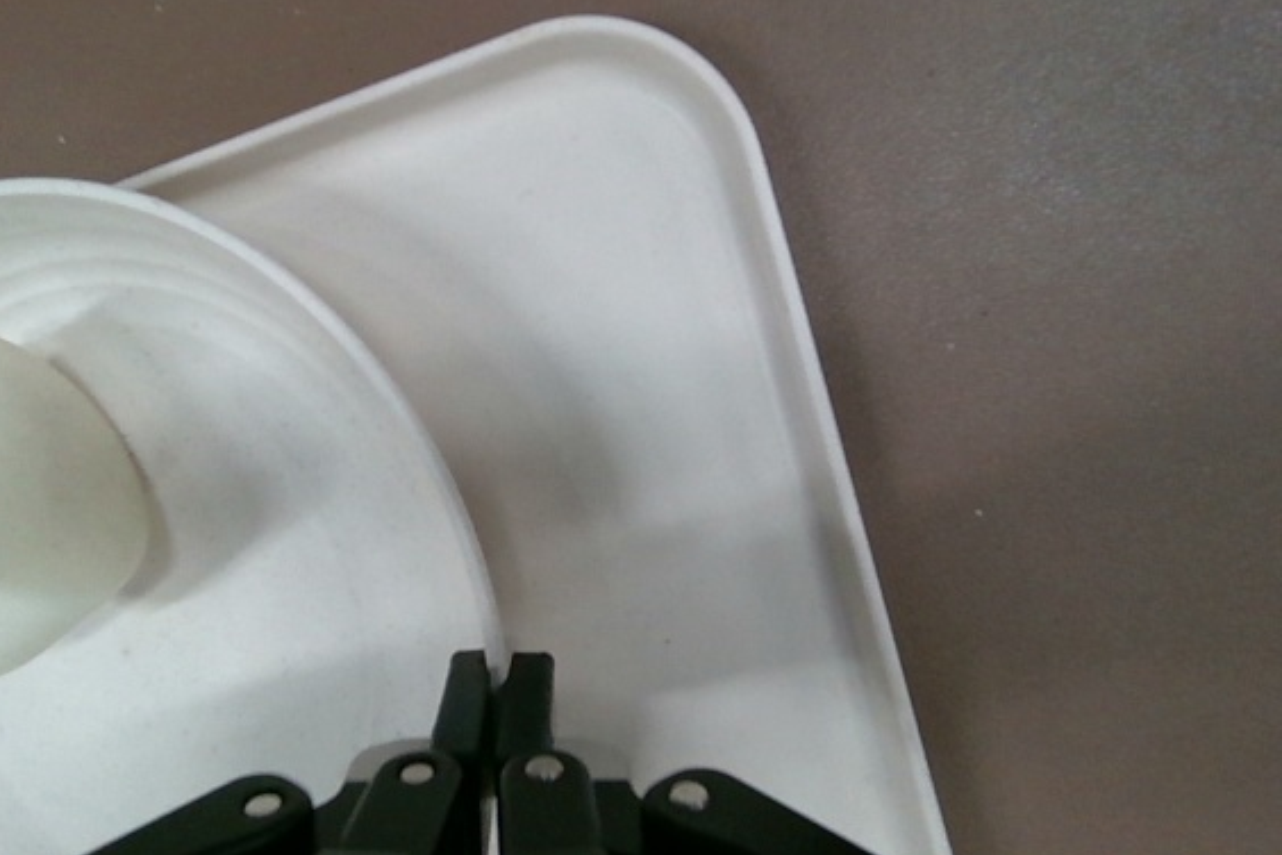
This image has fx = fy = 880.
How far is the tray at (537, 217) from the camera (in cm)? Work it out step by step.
Physical size ≈ 16.6 cm
Edge pixels: (386, 82), (927, 768)
Size in pixels = √((927 − 386)² + (768 − 82)²) = 874 px
Distance from the camera = focal length × physical size ÷ size in pixels = 880 × 16.6 ÷ 874 = 16.7 cm
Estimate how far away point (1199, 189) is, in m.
0.152
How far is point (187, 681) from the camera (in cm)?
19.4
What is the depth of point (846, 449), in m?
0.168
